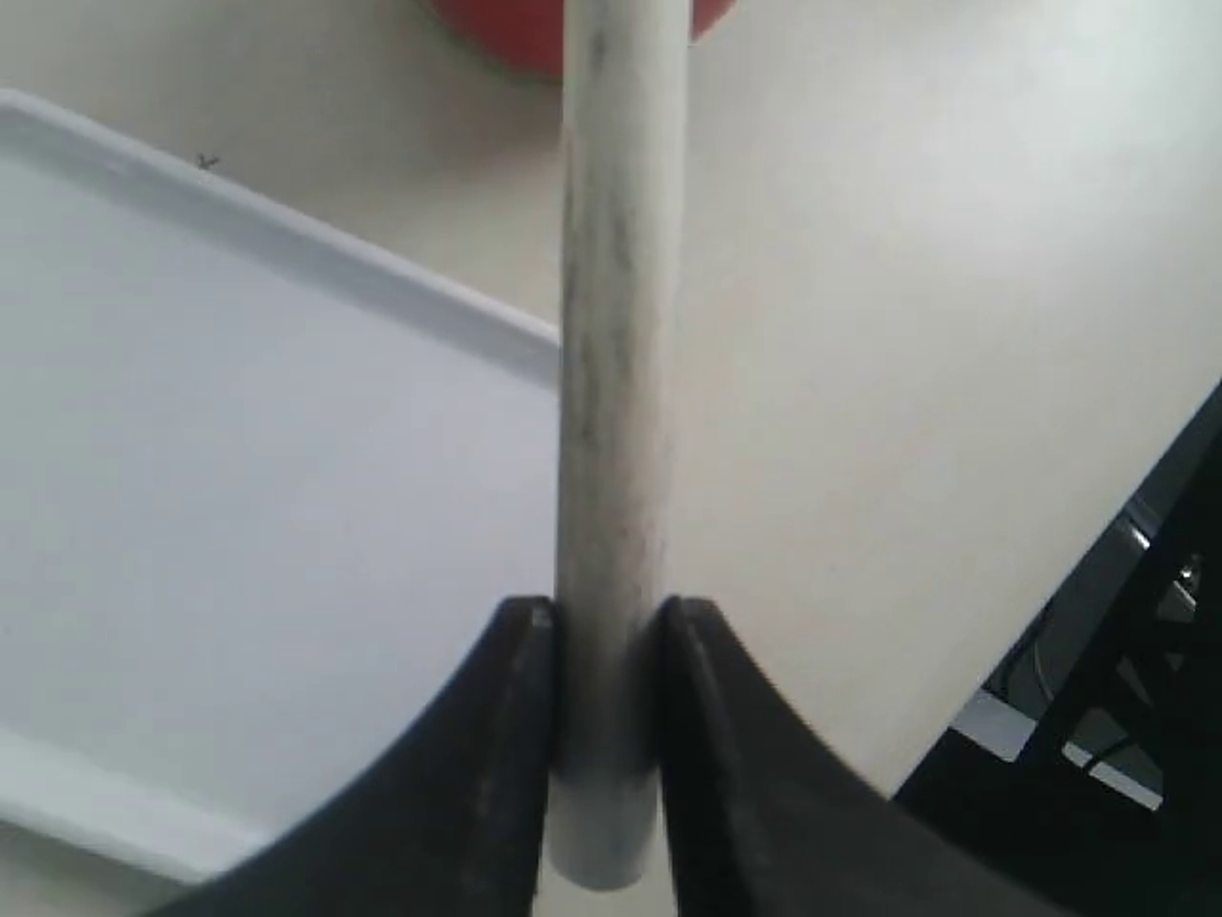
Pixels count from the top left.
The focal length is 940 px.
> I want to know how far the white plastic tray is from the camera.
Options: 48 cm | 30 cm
30 cm
